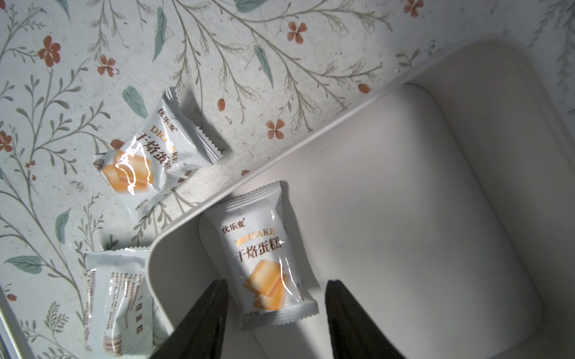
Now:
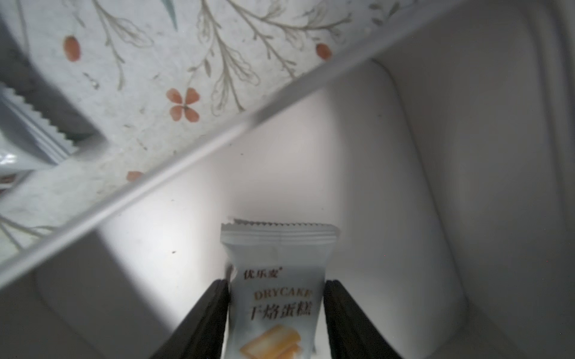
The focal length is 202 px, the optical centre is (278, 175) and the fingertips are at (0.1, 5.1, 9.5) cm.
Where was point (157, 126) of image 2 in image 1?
[259, 143]
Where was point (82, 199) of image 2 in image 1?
[217, 186]
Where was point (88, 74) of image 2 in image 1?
[227, 116]
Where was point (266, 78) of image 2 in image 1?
[325, 109]
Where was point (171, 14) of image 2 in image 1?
[270, 80]
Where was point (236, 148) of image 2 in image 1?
[317, 147]
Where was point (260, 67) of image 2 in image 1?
[321, 103]
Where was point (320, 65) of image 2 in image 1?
[362, 97]
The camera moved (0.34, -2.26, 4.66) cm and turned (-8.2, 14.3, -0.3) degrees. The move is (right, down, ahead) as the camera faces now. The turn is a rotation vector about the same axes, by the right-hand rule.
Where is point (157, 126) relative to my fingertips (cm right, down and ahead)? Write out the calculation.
In image 1: (259, 143)
Lens distortion: small
With the camera's turn undone = (259, 143) rotated by (8.2, -14.3, 0.3) degrees = (204, 109)
Shift in x = 204 - 157 = 47 px
Pixels from centre = 204 - 278 = -74 px
Depth = (focal length * move right - pixels from centre * move ahead) / shift = (202 * 0.34 - (-74) * 4.66) / 47 = (68.68 - (-344.84)) / 47 = 413.52 / 47 = 8.8 cm
Right of the camera = (x - centre x) * depth / focal length = (157 - 278) * 8.8 / 202 = -5.3 cm
Down from the camera = (y - centre y) * depth / focal length = (126 - 175) * 8.8 / 202 = -2.1 cm
Offset = (right, down, depth) - fingertips = (-5.3, -2.1, 8.8) - (0.1, 5.1, 9.5) = (-5.4, -7.2, -0.7) cm
Would closing now pinch that exact spot? no
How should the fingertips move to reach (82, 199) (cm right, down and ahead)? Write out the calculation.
In image 1: (217, 186)
Lens distortion: small
With the camera's turn undone = (217, 186) rotated by (8.2, -14.3, 0.3) degrees = (156, 156)
Shift in x = 156 - 82 = 74 px
Pixels from centre = 156 - 278 = -122 px
Depth = (focal length * move right - pixels from centre * move ahead) / shift = (202 * 0.34 - (-122) * 4.66) / 74 = (68.68 - (-568.52)) / 74 = 637.2 / 74 = 8.6 cm
Right of the camera = (x - centre x) * depth / focal length = (82 - 278) * 8.6 / 202 = -8.3 cm
Down from the camera = (y - centre y) * depth / focal length = (199 - 175) * 8.6 / 202 = 1.0 cm
Offset = (right, down, depth) - fingertips = (-8.3, 1.0, 8.6) - (0.1, 5.1, 9.5) = (-8.4, -4.1, -0.9) cm
Would closing now pinch that exact spot? no
